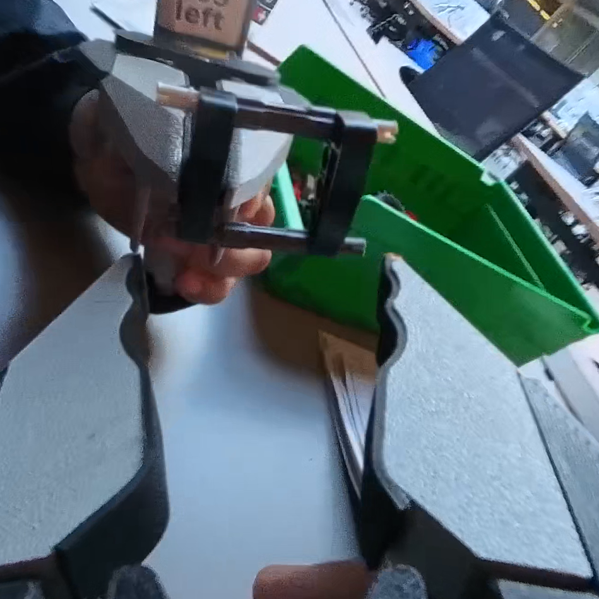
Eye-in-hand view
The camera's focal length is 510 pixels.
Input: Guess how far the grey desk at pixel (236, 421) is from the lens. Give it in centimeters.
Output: 26.5
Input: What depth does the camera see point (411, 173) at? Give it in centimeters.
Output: 53.3
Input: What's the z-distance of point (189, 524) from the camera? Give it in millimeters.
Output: 213
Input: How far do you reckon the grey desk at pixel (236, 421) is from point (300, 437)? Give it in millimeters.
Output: 42
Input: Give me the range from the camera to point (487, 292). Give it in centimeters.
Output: 37.5
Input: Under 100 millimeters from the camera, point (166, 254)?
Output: Nope.
